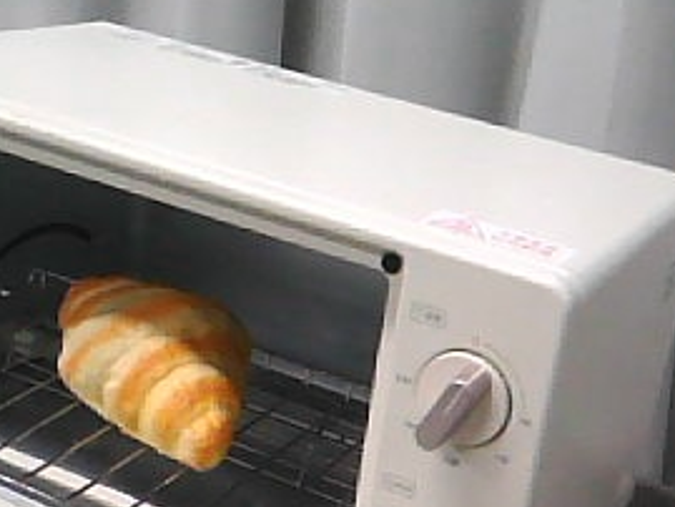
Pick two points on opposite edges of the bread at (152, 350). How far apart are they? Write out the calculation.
Physical size ≈ 6.9 cm
Opposite edges: (128, 432), (171, 290)
Size in pixels = √((171 − 128)² + (432 − 290)²) = 148 px
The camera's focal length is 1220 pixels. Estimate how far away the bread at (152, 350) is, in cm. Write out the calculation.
Depth = focal length × physical size ÷ size in pixels = 1220 × 6.9 ÷ 148 = 56.9 cm
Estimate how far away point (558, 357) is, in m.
0.435
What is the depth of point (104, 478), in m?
0.573
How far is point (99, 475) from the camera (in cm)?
57.5
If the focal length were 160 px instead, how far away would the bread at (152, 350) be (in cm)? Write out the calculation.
Depth = focal length × physical size ÷ size in pixels = 160 × 6.9 ÷ 148 = 7.5 cm
